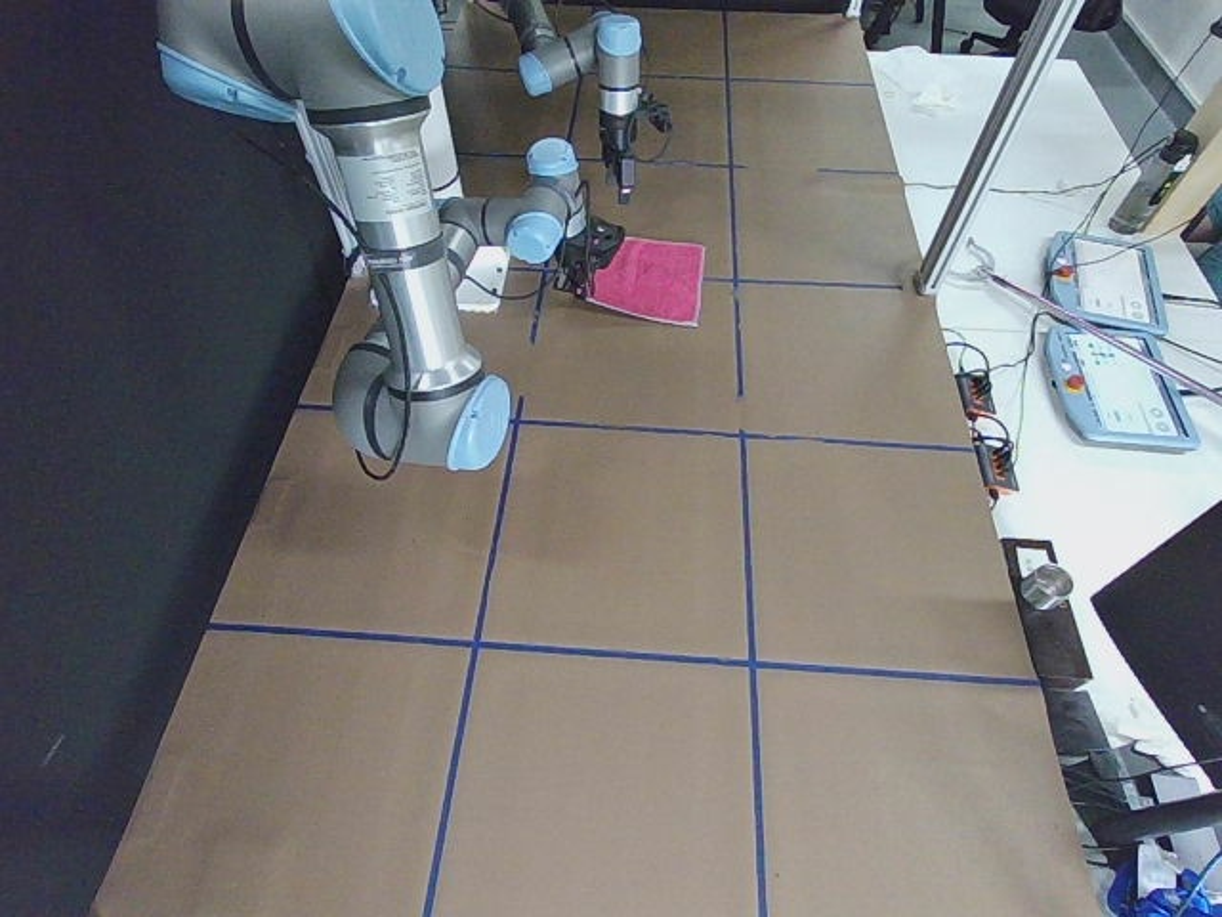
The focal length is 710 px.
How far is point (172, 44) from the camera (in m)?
0.636
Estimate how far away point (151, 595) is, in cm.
104.7
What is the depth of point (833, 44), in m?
2.049
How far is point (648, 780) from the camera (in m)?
0.918
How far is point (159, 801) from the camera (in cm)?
90.4
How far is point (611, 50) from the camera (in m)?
1.255
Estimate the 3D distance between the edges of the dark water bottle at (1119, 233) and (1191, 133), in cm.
24.7
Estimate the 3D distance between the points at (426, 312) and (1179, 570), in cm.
94.2
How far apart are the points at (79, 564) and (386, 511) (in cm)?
40.4
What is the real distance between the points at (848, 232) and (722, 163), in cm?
36.0
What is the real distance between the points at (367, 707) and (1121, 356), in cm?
156.4
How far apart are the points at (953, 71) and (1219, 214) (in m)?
0.834
